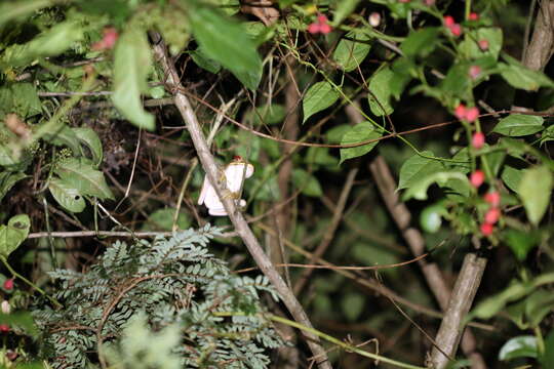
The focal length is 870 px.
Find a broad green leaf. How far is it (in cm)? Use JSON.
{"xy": [132, 77], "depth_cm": 63.0}
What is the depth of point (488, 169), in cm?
68.8
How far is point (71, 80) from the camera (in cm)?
89.5
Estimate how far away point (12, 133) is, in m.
0.820
